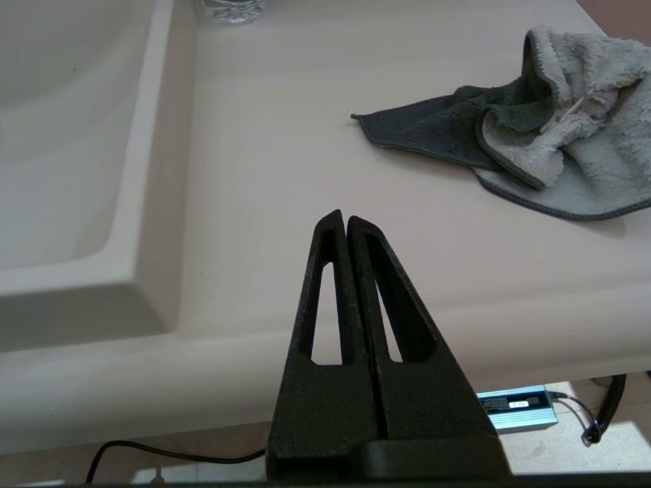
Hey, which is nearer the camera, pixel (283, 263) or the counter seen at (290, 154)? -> pixel (283, 263)
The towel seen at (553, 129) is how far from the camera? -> 0.283 m
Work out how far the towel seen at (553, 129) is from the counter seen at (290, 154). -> 0.177 m
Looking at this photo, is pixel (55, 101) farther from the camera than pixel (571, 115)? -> yes
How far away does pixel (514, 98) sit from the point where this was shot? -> 0.311 m
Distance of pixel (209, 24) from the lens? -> 0.417 m
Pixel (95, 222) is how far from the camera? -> 0.310 m
